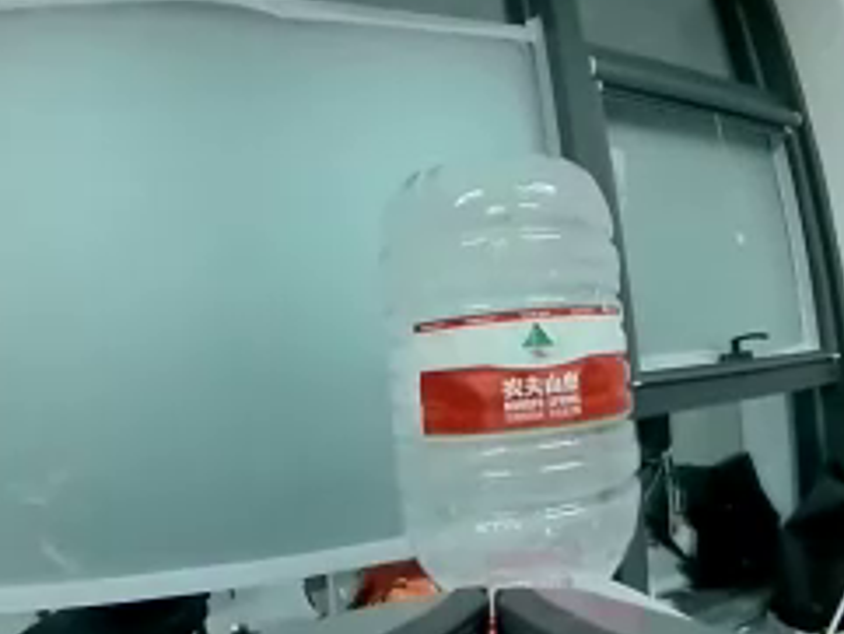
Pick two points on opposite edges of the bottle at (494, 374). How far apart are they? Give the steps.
Real span ≈ 21.1 cm
Edge pixels: (395, 381), (629, 365)
Span in pixels = √((629 − 395)² + (381 − 365)²) = 235 px
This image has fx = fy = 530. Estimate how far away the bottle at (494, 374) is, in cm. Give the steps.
Distance from the camera = focal length × real span ÷ span in pixels = 530 × 21.1 ÷ 235 = 47.6 cm
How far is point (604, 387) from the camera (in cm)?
45.1
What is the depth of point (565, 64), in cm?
116.0
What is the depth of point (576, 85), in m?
1.161
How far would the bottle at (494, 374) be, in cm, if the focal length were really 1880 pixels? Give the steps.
Distance from the camera = focal length × real span ÷ span in pixels = 1880 × 21.1 ÷ 235 = 168.8 cm
